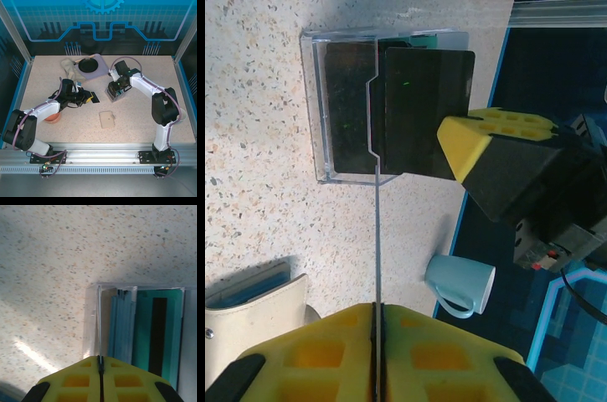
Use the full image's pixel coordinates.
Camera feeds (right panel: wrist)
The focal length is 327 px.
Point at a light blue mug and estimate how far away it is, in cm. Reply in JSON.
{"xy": [463, 285], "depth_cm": 53.2}
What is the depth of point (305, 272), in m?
0.269
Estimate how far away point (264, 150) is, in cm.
20.1
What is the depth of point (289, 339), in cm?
6.8
